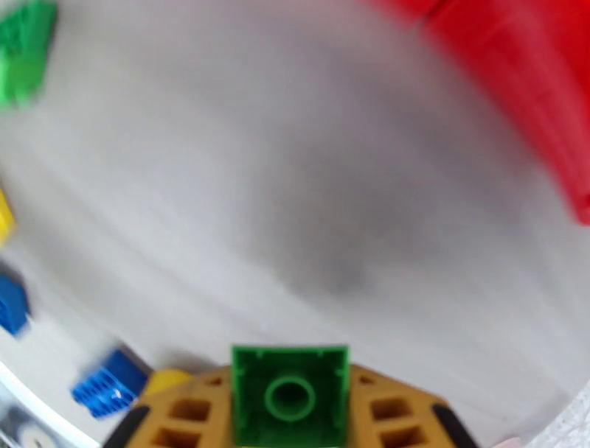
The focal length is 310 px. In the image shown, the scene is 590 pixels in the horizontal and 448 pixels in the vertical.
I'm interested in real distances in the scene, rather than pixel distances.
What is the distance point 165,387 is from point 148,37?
0.543 ft

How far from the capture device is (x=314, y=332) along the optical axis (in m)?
0.139

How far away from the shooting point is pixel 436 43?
0.097 meters

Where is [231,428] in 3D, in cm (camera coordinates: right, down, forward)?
(-1.6, 5.2, 6.5)

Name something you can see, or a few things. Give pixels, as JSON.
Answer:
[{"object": "green brick", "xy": [290, 384]}]

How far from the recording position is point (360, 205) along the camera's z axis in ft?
0.391

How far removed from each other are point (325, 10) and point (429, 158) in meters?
0.071

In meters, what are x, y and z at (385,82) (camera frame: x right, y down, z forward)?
(0.035, -0.054, 0.104)

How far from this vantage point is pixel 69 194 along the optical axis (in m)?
0.116

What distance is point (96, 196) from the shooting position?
117 millimetres

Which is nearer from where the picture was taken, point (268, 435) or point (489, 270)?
point (268, 435)

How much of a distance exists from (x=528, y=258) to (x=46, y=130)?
257 mm

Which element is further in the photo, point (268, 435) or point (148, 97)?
point (148, 97)

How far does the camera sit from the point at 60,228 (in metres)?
0.122

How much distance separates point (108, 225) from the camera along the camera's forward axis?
0.399ft

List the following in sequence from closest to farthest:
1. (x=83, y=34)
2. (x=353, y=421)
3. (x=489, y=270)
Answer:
(x=353, y=421), (x=83, y=34), (x=489, y=270)

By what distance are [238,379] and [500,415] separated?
0.260 metres

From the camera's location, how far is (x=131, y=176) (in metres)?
0.115
